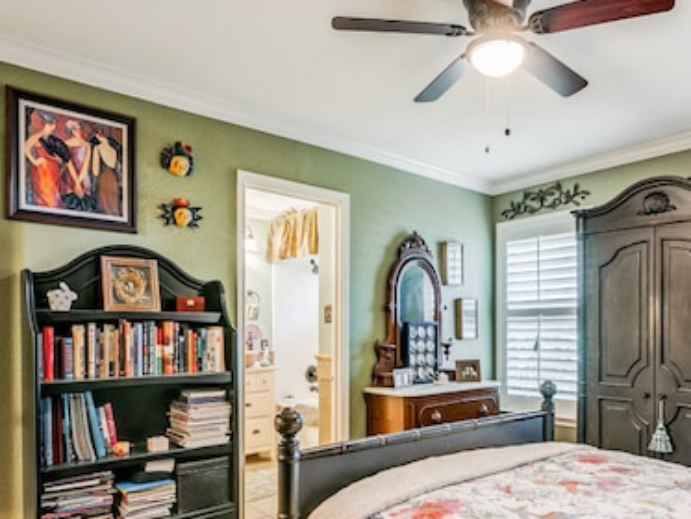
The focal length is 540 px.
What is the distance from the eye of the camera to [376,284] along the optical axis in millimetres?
3890

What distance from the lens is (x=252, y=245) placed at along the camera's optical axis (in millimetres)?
6403

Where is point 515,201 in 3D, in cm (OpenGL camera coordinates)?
(146, 48, -447)

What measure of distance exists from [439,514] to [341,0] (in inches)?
74.0

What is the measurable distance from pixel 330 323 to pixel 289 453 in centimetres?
209

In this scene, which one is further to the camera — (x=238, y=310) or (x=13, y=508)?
(x=238, y=310)

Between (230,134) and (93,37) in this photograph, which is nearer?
(93,37)

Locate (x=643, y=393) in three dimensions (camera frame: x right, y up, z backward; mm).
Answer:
(1734, -779, -2843)

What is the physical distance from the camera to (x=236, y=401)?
9.72 ft

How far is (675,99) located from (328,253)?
2324 millimetres

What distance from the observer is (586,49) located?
93.3 inches

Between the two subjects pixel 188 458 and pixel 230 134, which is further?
pixel 230 134

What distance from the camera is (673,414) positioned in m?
2.70

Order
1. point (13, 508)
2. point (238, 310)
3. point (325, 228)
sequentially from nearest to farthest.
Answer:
point (13, 508), point (238, 310), point (325, 228)

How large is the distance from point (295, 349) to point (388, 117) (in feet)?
12.0

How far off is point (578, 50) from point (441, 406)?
2.24 metres

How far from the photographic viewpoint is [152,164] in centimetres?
315

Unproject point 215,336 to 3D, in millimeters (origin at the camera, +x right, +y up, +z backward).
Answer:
(-652, -420, -2974)

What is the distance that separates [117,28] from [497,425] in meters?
2.37

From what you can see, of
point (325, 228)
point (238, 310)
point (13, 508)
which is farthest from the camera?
point (325, 228)

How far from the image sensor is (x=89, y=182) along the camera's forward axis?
2946 mm

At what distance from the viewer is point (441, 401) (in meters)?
3.49

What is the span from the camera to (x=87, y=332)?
267 centimetres
